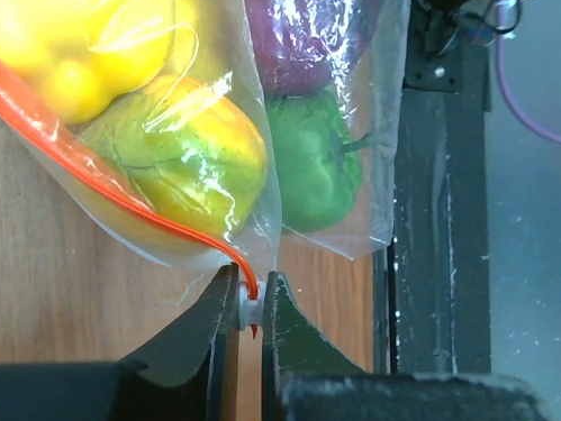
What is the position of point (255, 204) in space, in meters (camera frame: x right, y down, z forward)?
(-0.008, -0.002, 0.142)

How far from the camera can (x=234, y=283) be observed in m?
0.12

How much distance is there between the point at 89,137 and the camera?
12.2cm

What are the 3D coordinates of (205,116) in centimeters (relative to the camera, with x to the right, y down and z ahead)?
(-2.2, -2.8, 12.9)

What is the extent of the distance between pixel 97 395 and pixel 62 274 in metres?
0.28

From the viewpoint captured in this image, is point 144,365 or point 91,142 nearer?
point 144,365

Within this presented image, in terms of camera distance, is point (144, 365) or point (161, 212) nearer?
point (144, 365)

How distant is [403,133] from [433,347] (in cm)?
19.7

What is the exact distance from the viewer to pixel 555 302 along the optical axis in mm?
469

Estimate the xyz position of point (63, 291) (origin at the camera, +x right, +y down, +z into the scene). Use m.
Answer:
(-0.138, 0.052, 0.277)

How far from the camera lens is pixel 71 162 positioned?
0.367ft

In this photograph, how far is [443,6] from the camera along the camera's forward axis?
0.38m

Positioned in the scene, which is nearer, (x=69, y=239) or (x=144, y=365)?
(x=144, y=365)

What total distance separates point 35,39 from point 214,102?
4.9 cm

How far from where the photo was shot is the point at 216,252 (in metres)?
0.13

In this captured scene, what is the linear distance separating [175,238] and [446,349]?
35.8 cm

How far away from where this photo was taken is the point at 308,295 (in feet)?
1.15

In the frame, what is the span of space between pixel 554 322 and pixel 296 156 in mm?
397

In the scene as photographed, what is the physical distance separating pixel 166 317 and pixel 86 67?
22.0 cm

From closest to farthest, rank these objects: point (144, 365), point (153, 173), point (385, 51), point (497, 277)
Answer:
point (144, 365), point (153, 173), point (385, 51), point (497, 277)

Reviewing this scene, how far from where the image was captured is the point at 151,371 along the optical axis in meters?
0.07

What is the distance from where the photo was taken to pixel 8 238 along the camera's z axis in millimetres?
265

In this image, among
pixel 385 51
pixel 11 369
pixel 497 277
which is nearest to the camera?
pixel 11 369
